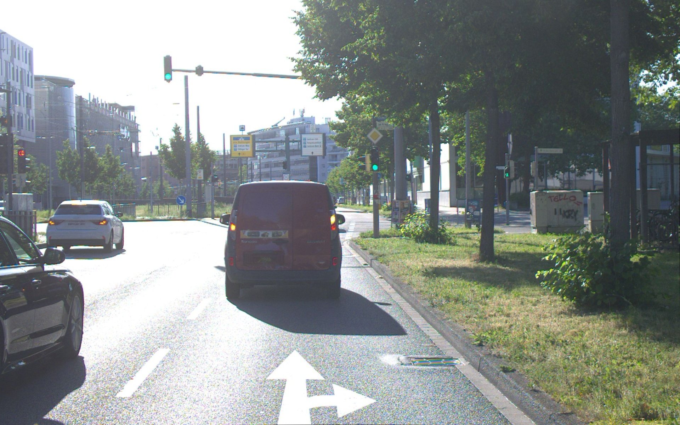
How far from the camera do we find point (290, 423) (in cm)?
864

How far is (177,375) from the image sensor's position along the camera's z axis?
11.1m

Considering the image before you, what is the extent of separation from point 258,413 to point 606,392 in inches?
102

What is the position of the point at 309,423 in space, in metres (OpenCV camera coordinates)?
(-0.20, 1.53, 8.69)

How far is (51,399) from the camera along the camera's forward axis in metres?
9.65

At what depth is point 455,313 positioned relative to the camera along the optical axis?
1517cm

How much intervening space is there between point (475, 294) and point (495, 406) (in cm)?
771

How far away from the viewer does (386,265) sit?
2609cm

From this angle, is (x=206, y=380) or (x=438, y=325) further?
(x=438, y=325)

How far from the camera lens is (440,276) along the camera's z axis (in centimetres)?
2128

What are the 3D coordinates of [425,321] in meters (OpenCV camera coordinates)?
(1.16, 1.48, 16.06)

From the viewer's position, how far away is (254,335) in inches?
561

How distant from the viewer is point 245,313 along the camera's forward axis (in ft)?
55.2

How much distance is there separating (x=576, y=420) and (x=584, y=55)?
14991 mm

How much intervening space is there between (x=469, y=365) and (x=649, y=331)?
1.85 m

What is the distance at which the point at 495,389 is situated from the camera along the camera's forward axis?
10435 millimetres

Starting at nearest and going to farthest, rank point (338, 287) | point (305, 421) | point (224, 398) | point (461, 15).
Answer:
point (305, 421)
point (224, 398)
point (338, 287)
point (461, 15)

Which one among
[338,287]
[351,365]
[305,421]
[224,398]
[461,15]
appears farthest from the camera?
[461,15]

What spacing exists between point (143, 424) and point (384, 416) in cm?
177

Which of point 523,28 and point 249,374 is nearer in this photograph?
point 249,374

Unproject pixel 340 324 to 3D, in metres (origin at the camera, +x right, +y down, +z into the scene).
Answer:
(0.03, 1.48, 15.64)

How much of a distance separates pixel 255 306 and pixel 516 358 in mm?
7401

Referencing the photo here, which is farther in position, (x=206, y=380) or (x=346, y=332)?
(x=346, y=332)
